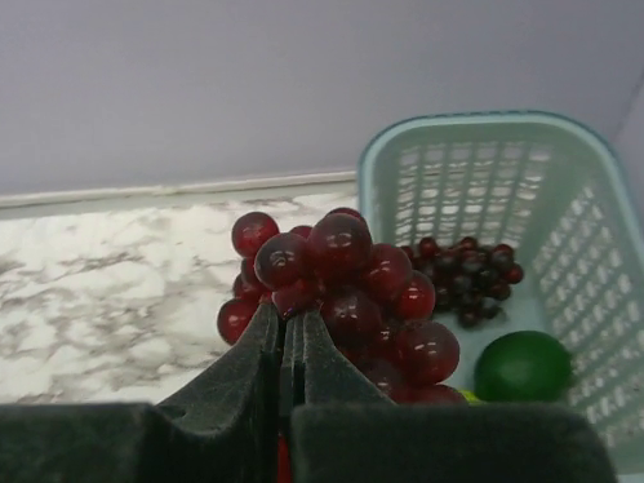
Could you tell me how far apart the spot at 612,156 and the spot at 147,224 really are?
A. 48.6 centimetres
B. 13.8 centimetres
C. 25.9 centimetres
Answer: A
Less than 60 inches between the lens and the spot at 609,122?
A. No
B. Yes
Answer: B
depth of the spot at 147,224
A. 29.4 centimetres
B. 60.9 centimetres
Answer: B
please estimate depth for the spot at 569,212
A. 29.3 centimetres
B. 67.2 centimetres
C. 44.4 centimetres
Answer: C
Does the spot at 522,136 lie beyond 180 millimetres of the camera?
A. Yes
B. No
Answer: A
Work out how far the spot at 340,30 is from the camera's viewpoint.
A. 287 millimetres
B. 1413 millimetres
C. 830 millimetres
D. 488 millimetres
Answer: D
